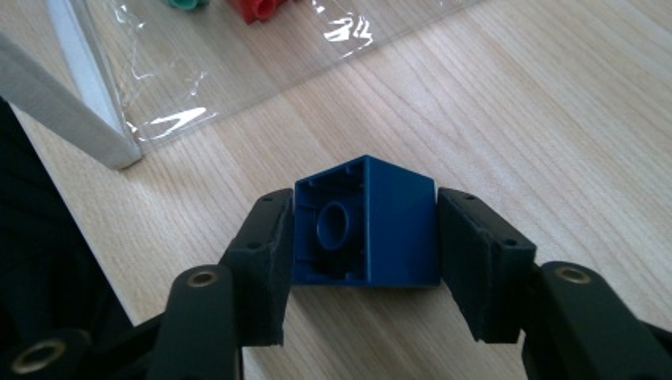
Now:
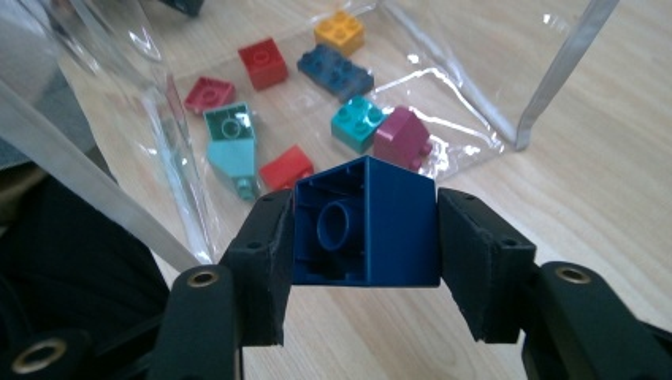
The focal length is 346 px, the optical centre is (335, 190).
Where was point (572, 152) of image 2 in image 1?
out of view
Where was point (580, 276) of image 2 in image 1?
on the gripper
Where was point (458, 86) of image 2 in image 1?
out of view
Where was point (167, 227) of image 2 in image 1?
[37, 59]
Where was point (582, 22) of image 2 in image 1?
out of view
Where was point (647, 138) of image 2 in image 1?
out of view
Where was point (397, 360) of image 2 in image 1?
hidden
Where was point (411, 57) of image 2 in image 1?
out of view
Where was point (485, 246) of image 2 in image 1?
on the gripper
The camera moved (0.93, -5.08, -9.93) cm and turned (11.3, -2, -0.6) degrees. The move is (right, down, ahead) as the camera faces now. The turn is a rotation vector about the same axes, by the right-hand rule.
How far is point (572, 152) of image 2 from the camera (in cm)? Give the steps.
In image 1: out of view, so can't triangulate
Estimated depth ≈ 25.3 cm
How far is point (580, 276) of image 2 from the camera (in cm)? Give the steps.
In image 1: it moves with the camera, so can't triangulate
Estimated depth ≈ 6.4 cm
